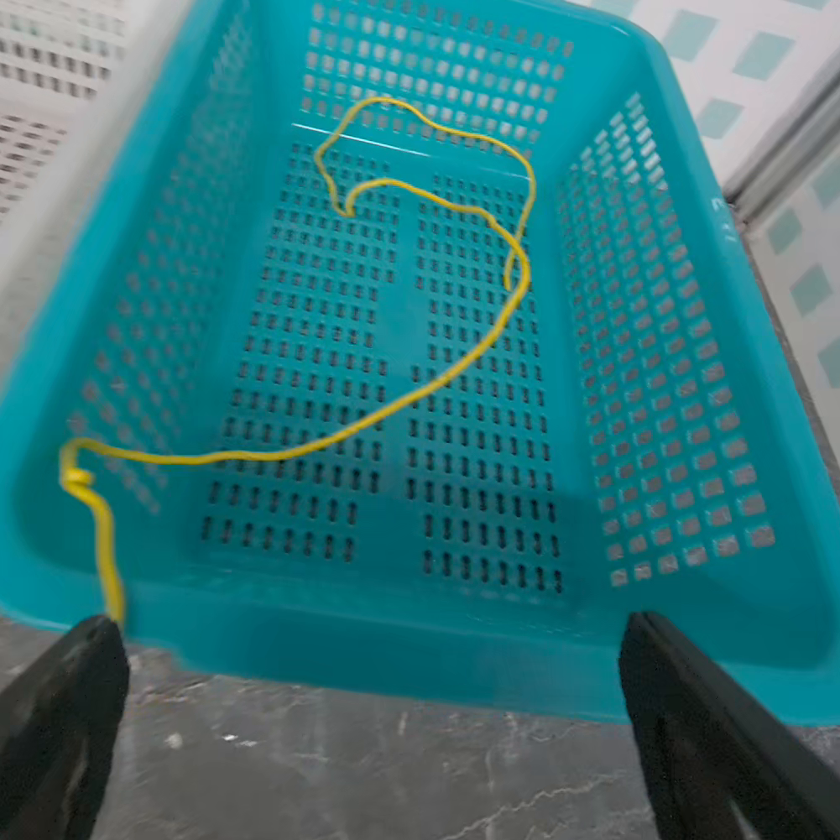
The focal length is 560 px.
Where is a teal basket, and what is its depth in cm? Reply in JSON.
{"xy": [450, 665], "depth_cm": 14.3}
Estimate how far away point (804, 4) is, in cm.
39.9
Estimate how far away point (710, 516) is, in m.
0.22
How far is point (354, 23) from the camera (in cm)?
36.3
